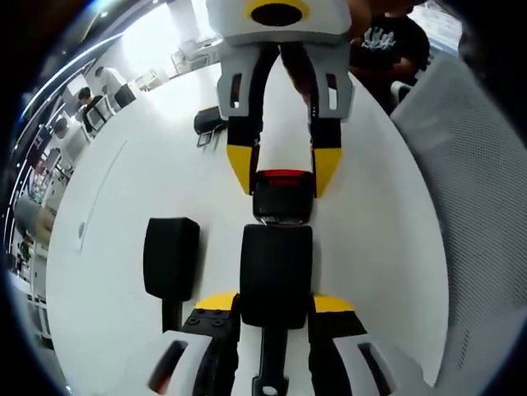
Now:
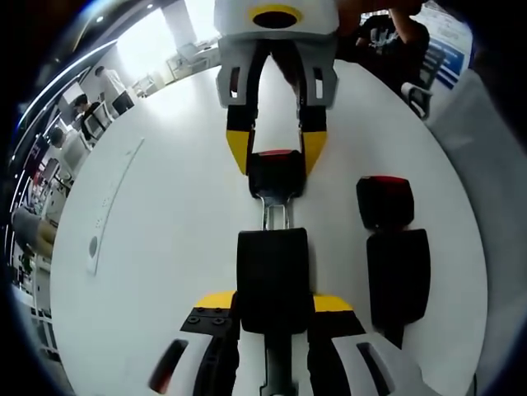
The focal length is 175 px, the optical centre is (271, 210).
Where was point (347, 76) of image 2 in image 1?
hidden
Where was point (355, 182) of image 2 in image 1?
hidden
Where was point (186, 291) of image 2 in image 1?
[126, 261]
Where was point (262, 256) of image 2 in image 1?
[154, 233]
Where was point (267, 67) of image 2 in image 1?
hidden
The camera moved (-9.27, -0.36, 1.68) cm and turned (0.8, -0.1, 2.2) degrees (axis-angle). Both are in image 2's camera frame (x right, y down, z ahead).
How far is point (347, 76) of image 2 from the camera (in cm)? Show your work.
Same point in image 1: hidden, so can't triangulate
Depth by eye: about 28.3 cm
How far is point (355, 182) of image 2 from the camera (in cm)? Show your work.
Same point in image 1: hidden, so can't triangulate
Depth by eye: about 15.8 cm
